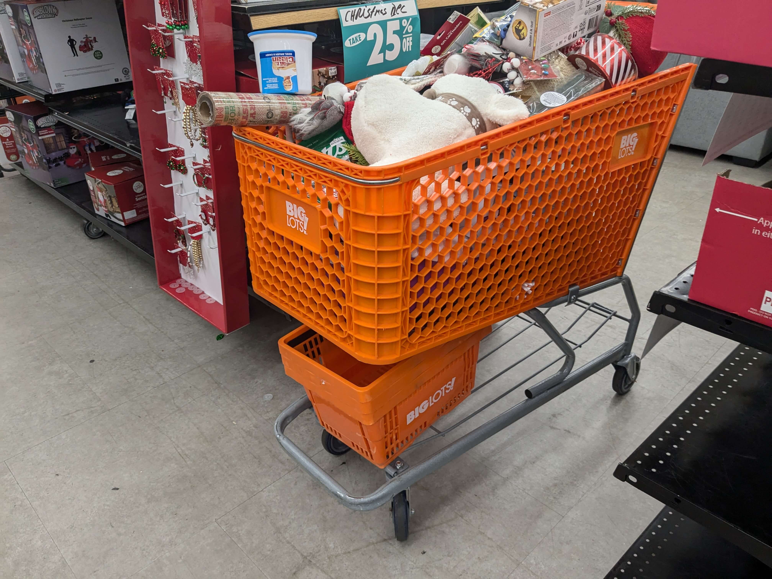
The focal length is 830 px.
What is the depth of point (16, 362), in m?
2.514
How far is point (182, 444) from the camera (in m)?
2.205
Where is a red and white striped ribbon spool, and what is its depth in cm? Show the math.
Pixel: (606, 60)
Opposite edges: (580, 48), (637, 75)
Size in pixels = √((637 − 580)² + (75 − 48)²) = 63 px
Real size ≈ 13.8 cm
Depth = focal length × real size / size in pixels = 830 × 13.8 / 63 = 181.8 cm
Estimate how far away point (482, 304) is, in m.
1.753
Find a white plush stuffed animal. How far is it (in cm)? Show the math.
Pixel: (425, 117)
Opposite edges: (351, 127), (521, 102)
Size in pixels = √((521 − 351)² + (127 − 102)²) = 172 px
Real size ≈ 33.8 cm
Depth = focal length × real size / size in pixels = 830 × 33.8 / 172 = 163.1 cm
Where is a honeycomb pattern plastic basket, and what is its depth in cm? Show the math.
Pixel: (455, 222)
Opposite edges: (255, 274), (659, 166)
Size in pixels = √((659 − 255)² + (274 − 166)²) = 418 px
Real size ≈ 83.1 cm
Depth = focal length × real size / size in pixels = 830 × 83.1 / 418 = 165.0 cm
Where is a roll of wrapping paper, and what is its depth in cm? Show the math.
Pixel: (250, 108)
Opposite edges: (198, 109), (323, 97)
Size in pixels = √((323 − 198)² + (109 − 97)²) = 126 px
Real size ≈ 24.4 cm
Depth = focal length × real size / size in pixels = 830 × 24.4 / 126 = 160.7 cm
